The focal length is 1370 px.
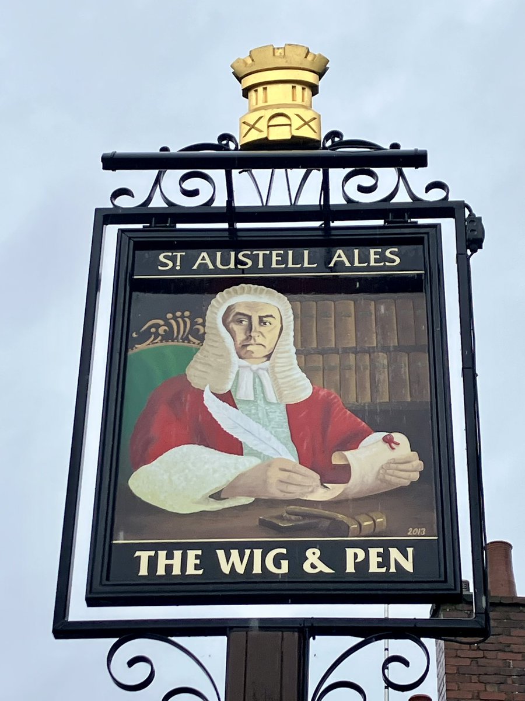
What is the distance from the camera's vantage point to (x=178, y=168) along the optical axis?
26.1 feet

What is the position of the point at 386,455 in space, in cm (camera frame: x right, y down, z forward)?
(63, 54, 699)

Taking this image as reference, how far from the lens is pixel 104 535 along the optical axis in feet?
22.3

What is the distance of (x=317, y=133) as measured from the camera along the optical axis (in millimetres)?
8164

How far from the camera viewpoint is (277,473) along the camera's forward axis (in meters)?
6.97

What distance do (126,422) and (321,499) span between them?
1.14 m

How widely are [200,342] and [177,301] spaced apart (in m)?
0.31

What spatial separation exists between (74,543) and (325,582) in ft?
4.16

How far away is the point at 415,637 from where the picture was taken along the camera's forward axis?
6.41 meters

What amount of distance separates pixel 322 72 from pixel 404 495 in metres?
2.86

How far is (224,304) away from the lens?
304 inches

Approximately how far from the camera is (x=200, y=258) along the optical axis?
311 inches

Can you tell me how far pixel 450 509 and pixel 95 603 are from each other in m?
1.79

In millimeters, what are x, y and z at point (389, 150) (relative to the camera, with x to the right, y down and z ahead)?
(729, -1148, 7887)

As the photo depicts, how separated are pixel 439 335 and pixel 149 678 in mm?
2399

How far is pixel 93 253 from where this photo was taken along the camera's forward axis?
25.6ft

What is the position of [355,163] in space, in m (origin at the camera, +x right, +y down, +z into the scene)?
(0.53, -1.06, 7.84)

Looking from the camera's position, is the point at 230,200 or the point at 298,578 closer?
the point at 298,578

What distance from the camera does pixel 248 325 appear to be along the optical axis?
761 cm

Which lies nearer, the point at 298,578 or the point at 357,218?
the point at 298,578
